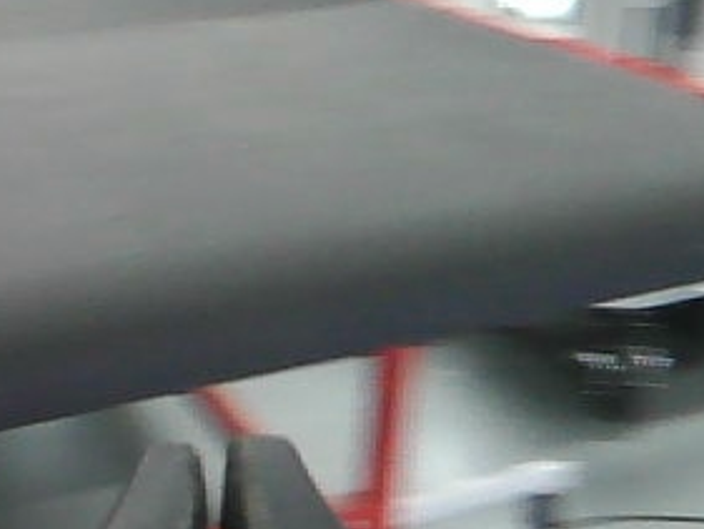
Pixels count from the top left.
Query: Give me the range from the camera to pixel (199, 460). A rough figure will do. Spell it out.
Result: Eleven centimetres.
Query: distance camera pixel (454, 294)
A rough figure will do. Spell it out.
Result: Seventy-eight centimetres.
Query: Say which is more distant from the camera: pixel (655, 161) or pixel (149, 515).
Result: Pixel (655, 161).
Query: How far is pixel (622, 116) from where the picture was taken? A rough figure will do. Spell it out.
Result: Ninety-eight centimetres.
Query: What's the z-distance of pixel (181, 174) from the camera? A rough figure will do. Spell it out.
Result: Eighty-three centimetres.
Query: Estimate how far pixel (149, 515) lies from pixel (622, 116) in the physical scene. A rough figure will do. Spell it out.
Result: Ninety-two centimetres.
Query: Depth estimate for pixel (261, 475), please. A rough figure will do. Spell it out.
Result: Eleven centimetres.
